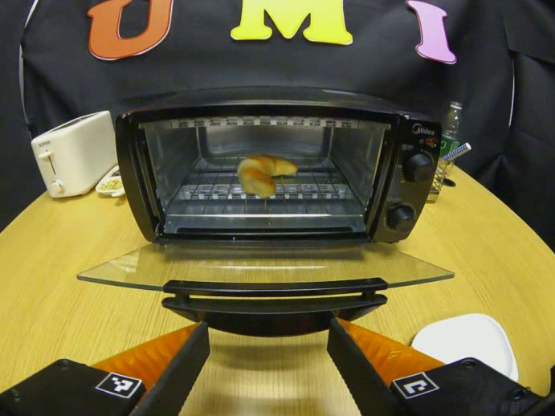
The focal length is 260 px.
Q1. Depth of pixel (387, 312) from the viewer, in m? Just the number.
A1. 0.211

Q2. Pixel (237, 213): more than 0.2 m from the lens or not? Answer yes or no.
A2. yes

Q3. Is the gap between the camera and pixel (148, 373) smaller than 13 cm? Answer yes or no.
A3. yes

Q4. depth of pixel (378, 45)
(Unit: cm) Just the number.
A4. 51.9

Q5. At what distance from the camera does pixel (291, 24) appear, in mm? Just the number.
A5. 488

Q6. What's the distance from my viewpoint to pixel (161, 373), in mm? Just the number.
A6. 77

